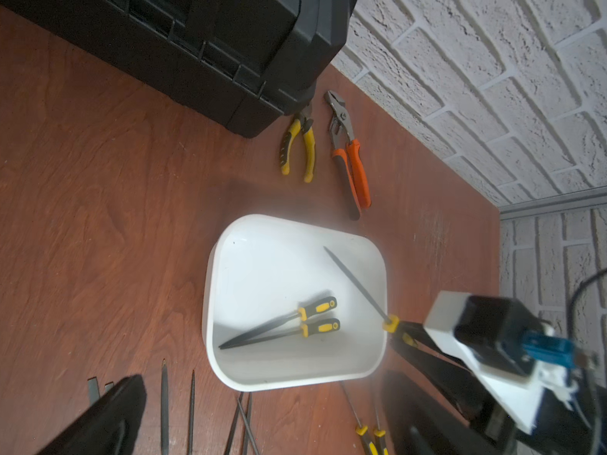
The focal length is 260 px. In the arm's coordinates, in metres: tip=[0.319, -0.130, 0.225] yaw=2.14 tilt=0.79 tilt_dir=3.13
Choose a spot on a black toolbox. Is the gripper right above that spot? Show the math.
Black toolbox: at (236, 58)
Spot straight below the gripper: (170, 317)
Error right in the image ≈ 0.026 m
Error up in the image ≈ 0.216 m
Image right, in the arm's axes = (cos(yaw), sin(yaw)) = (cos(2.14), sin(2.14)) = (-0.539, 0.842)
Image up, in the arm's axes = (-sin(yaw), cos(yaw)) = (-0.842, -0.539)
Move = error right × image right + error up × image up = 0.026 × (-0.539, 0.842) + 0.216 × (-0.842, -0.539) = (-0.196, -0.095) m
Target = tip + move = (0.319, -0.130) + (-0.196, -0.095) = (0.123, -0.225) m
Length of the move = √((-0.196)² + (-0.095)²) = 0.218 m
Lined up (within 0.02 m)? 0.218 ≥ 0.02, so no
